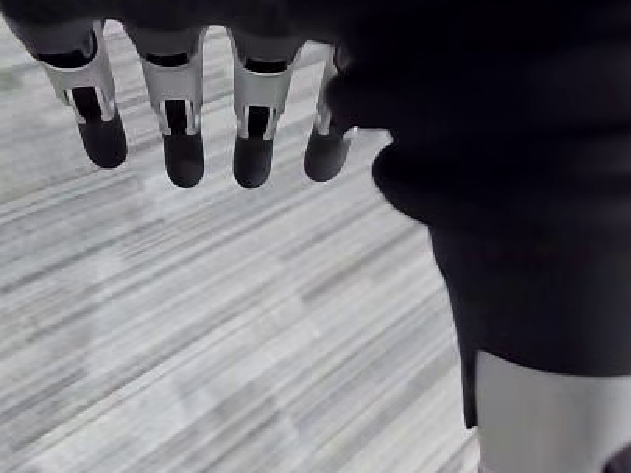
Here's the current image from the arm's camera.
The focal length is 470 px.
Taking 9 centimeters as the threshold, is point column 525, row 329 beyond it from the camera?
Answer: yep
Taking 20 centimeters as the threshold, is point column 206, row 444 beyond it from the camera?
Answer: yep
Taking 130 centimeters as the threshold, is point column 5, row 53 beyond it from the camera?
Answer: nope
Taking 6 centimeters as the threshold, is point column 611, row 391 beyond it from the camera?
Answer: yep
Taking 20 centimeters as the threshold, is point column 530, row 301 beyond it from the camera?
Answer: nope
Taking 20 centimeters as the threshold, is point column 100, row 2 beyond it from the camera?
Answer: nope
